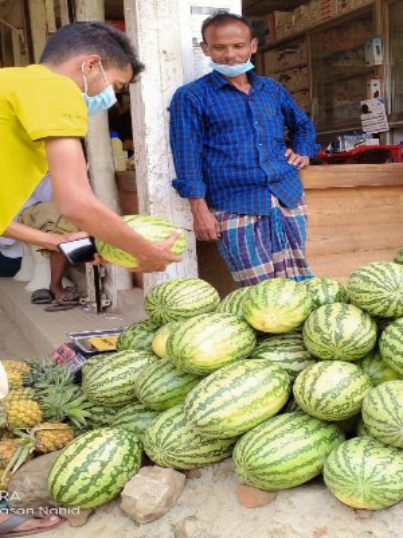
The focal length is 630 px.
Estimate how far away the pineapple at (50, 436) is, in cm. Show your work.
Edges: (31, 436), (74, 436)
Physical size ≈ 20.9 cm
Apparent size = 74 - 31 = 43 px
Depth = focal length * physical size / apparent size = 630 * 20.9 / 43 = 306.2 cm
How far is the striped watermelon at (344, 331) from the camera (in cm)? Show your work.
Edges: (302, 331), (377, 331)
Physical size ≈ 29.7 cm
Apparent size = 377 - 302 = 75 px
Depth = focal length * physical size / apparent size = 630 * 29.7 / 75 = 249.5 cm
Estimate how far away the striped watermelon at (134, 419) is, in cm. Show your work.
Edges: (117, 410), (149, 425)
Physical size ≈ 16.0 cm
Apparent size = sqrt((149 - 117)^2 + (425 - 410)^2) = 35 px
Depth = focal length * physical size / apparent size = 630 * 16.0 / 35 = 288.0 cm
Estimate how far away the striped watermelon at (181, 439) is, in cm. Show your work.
Edges: (155, 416), (222, 460)
Physical size ≈ 32.2 cm
Apparent size = sqrt((222 - 155)^2 + (460 - 416)^2) = 80 px
Depth = focal length * physical size / apparent size = 630 * 32.2 / 80 = 253.6 cm
